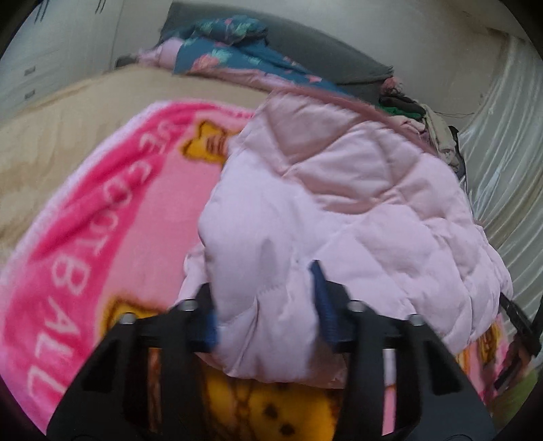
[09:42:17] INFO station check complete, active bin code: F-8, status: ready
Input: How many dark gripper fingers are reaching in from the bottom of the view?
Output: two
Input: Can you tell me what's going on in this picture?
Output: A dark gripper is at a pale, puffy garment on a bed with a patterned blanket, with more fabric piled up behind it.
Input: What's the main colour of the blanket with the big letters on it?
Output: bright pink
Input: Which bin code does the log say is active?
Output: F-8
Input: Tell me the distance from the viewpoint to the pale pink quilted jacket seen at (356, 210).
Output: 7 inches
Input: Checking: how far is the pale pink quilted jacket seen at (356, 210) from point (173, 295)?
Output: 7 inches
